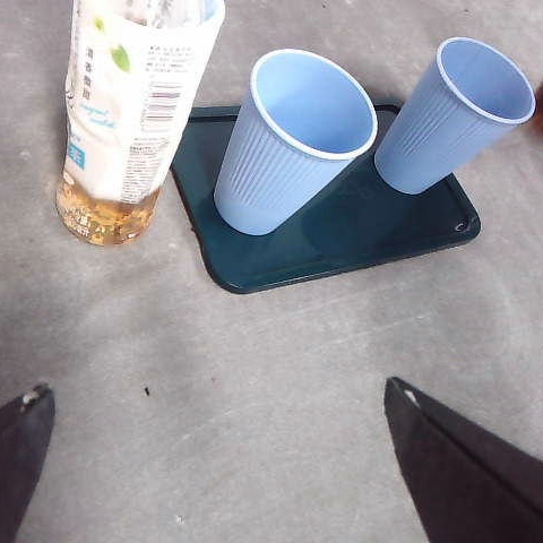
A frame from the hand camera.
If a push sent the bottle at (138, 51) sliding away from the cup, which direction would it head from the camera's viewpoint, right or left?
=> Left
If someone accidentally deleted half the image and the bottle at (138, 51) survived, which half went, right or left?
=> Right
Suppose the cup and the bottle at (138, 51) were aligned directly in front of the lens, one behind the other. Which would hide the other, the bottle at (138, 51) or the cup?
=> The bottle
